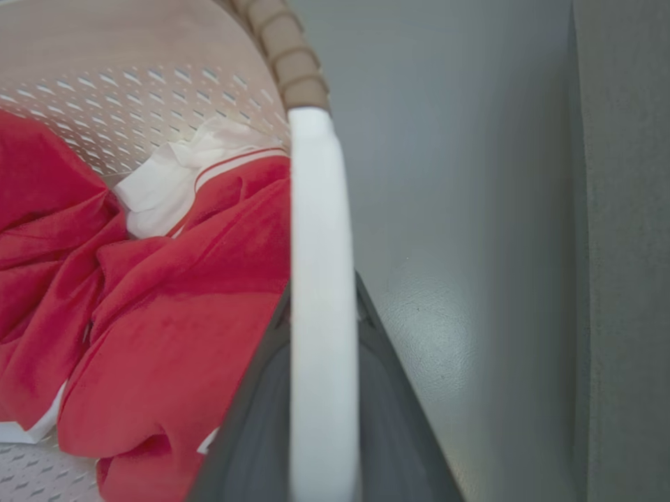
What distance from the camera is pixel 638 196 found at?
177mm

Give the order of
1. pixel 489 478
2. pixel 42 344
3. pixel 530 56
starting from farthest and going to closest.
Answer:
1. pixel 530 56
2. pixel 489 478
3. pixel 42 344

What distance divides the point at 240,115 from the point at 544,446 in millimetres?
321

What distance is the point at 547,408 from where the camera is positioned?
0.899ft

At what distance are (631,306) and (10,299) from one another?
0.319 m

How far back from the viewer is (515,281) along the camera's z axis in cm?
29.3

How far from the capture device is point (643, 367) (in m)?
0.162

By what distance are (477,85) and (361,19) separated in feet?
0.450

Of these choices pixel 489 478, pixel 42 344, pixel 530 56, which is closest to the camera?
pixel 42 344

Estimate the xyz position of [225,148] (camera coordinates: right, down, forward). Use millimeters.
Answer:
(-58, -54, 176)

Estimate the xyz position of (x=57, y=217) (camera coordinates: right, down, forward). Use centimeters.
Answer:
(-15.4, -1.8, 17.6)

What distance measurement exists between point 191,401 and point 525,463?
10.59 inches

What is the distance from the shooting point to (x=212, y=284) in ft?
0.533

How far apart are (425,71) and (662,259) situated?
0.256 meters

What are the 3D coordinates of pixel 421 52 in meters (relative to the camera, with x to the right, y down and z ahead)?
(0.085, -0.194, 0.336)

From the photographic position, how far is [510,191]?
30.5 centimetres

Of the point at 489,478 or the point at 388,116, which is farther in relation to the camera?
the point at 388,116

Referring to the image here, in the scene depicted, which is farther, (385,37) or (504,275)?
(385,37)

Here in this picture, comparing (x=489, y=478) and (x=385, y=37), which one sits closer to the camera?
(x=489, y=478)

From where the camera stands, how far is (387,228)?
0.312 metres

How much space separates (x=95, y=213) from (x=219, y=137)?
8.9cm

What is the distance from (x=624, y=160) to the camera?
189 millimetres

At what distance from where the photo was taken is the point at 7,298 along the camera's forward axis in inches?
6.43
